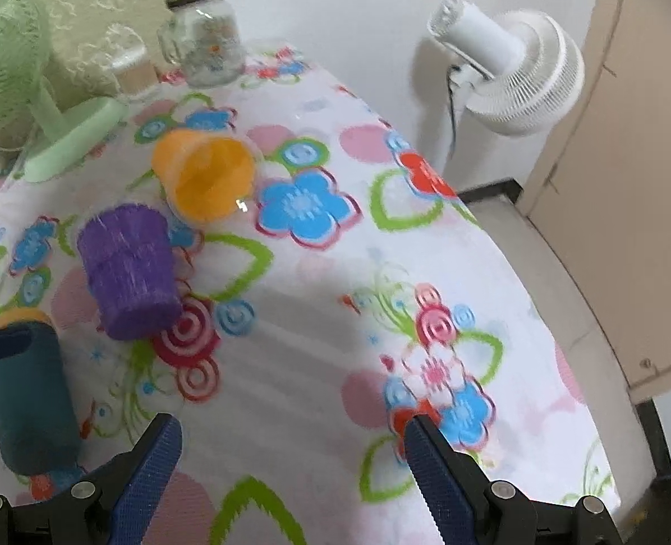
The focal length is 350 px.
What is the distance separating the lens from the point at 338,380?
0.195 m

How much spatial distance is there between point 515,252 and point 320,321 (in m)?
1.148

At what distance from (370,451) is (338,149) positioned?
250 mm

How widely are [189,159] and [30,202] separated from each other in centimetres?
28.2

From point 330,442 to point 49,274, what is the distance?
0.936ft

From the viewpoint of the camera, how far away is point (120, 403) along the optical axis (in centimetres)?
18.2

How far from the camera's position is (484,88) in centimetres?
53.2

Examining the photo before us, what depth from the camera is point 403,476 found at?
6.53 inches

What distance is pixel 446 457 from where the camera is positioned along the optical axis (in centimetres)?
8.4

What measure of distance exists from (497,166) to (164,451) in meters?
1.286

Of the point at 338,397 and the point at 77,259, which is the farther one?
the point at 77,259

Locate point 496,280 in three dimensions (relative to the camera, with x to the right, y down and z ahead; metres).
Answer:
(0.118, 0.002, 0.234)

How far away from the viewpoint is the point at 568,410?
18.3 centimetres

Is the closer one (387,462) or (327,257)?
(387,462)

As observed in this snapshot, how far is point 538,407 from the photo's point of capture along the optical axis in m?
0.186

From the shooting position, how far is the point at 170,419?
0.311 ft

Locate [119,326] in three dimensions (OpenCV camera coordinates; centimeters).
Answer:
(-12.8, 2.9, 17.5)

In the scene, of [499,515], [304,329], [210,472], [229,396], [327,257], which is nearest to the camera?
[499,515]

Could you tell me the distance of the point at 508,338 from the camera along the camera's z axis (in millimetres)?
211

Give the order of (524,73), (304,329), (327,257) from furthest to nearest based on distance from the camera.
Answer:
(524,73) → (327,257) → (304,329)

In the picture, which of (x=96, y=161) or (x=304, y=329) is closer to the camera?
(x=304, y=329)

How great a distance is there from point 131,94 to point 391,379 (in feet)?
1.632

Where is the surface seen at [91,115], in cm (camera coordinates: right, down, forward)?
(-31.9, -23.5, 35.4)
